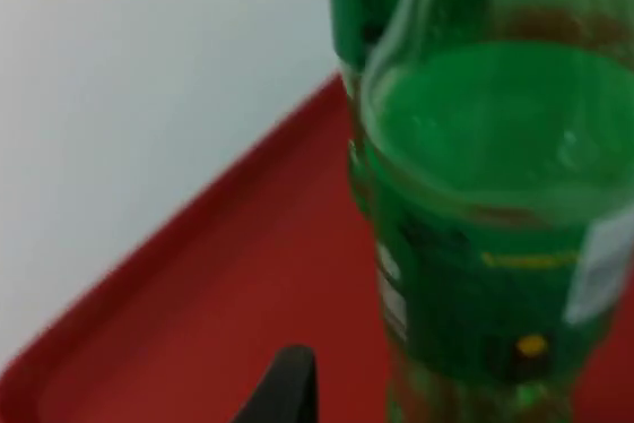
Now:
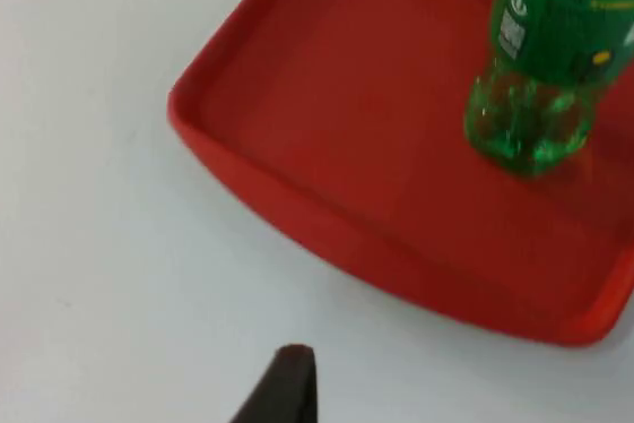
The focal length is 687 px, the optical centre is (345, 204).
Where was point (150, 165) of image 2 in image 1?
out of view
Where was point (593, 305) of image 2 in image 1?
out of view
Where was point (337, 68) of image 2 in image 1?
[228, 339]
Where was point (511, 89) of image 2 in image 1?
[422, 384]
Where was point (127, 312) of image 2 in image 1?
out of view
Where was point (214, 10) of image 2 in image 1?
[91, 266]
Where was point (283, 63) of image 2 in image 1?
[158, 333]
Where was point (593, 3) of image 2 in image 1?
[487, 260]
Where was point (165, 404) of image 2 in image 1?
out of view
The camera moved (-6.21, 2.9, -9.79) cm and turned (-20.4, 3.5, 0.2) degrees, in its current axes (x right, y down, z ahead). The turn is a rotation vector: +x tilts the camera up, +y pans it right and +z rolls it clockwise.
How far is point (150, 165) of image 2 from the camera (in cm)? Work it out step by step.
Same point in image 1: out of view, so can't triangulate
Depth ~ 37.0 cm
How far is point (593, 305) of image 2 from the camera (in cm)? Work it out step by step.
Same point in image 1: out of view, so can't triangulate
Depth ~ 32.9 cm
